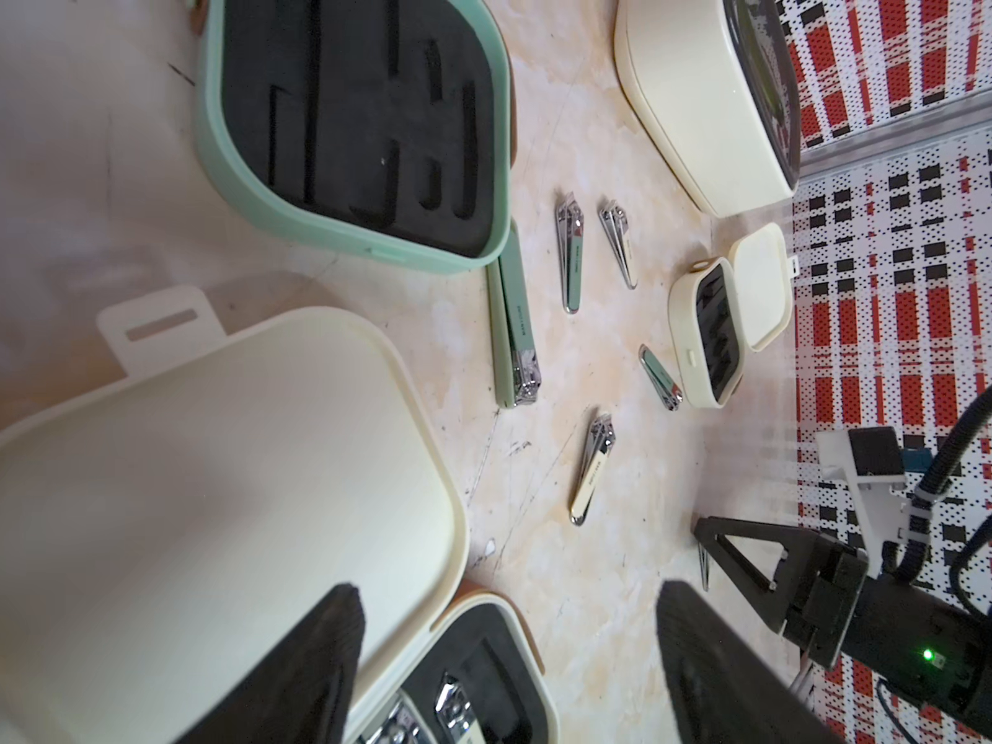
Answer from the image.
Operator: With pixel rows counted downward from the top edge, which has the smaller row number, the black insert at <355, 84> or the green-handled clipper at <516, 365>?
Robot: The black insert.
Operator: Tapping the lid at <764, 270> on its right side as the camera sees it: will that move the lid at <764, 270> away from the black insert at <355, 84>?
Robot: No.
Operator: If a cloth is pulled across the picture starting from the right edge, which gets covered first: the black insert at <355, 84> or the lid at <764, 270>?
Robot: The lid.
Operator: If a function returns true when its first argument is farther from the camera, does `check(the green-handled clipper at <516, 365>, the lid at <764, 270>)` return true?
Robot: No.
Operator: Would the camera flash's light be weaker by the time it reached the black insert at <355, 84> than at the lid at <764, 270>?
Robot: No.
